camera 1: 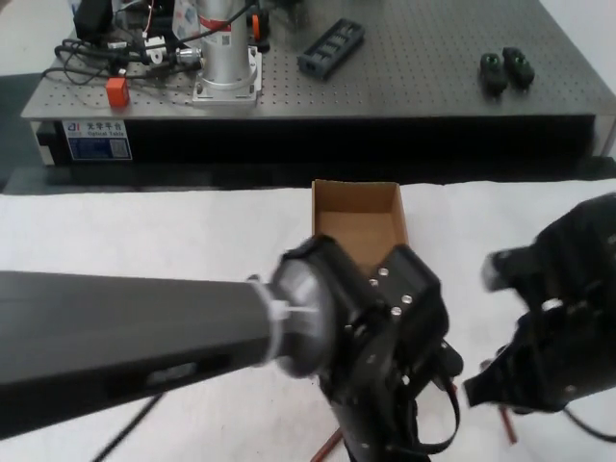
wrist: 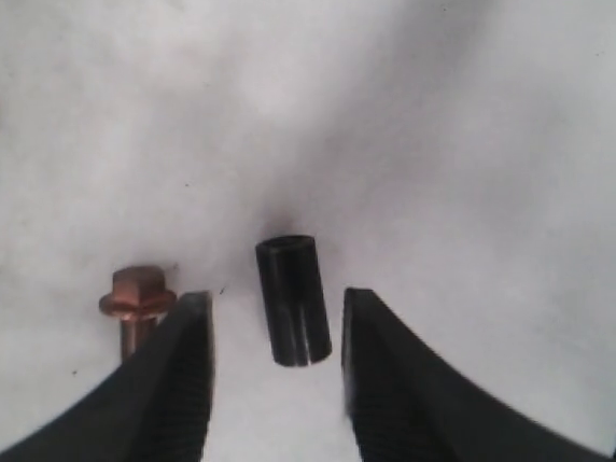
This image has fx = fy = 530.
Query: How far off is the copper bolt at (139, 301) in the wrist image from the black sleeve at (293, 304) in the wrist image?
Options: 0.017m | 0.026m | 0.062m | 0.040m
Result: 0.040m
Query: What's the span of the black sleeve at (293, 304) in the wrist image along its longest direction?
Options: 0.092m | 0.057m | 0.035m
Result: 0.035m
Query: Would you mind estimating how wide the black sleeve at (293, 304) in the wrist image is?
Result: 0.016m
